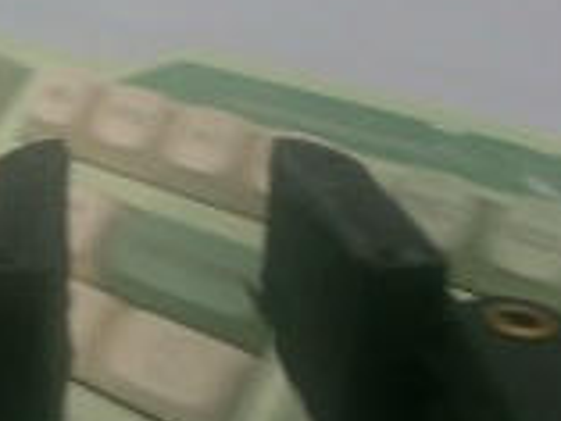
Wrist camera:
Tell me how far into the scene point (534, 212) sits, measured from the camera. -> 0.148 m
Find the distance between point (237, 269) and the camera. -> 0.148 m
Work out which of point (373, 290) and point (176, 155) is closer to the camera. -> Point (373, 290)
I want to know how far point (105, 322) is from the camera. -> 0.146 m
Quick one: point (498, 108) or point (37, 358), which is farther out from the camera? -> Point (498, 108)
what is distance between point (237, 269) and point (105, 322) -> 0.027 m
